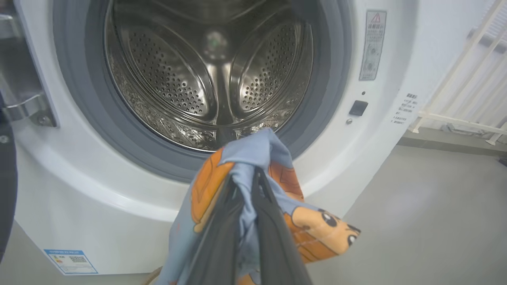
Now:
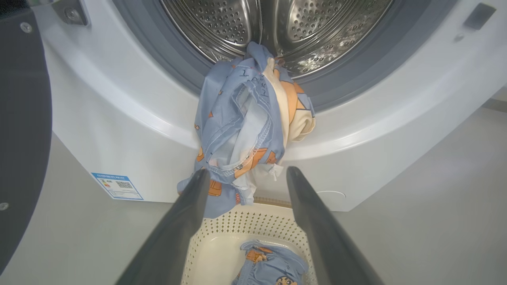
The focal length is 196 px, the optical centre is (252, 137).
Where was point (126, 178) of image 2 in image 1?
[81, 252]
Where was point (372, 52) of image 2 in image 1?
[291, 133]
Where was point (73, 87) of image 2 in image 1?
[37, 175]
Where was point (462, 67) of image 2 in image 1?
[358, 140]
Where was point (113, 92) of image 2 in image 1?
[74, 176]
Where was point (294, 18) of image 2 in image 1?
[244, 94]
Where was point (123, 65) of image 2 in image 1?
[87, 154]
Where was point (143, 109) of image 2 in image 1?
[103, 188]
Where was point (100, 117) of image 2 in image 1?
[60, 199]
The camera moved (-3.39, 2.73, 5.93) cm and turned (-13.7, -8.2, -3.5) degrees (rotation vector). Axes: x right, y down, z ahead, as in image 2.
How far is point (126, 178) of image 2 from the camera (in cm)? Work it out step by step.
In image 1: (81, 252)
Lens distortion: too large to triangulate
Depth ≈ 37.1 cm
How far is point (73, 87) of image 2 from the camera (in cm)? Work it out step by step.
In image 1: (37, 175)
Lens distortion: too large to triangulate
Depth ≈ 21.2 cm
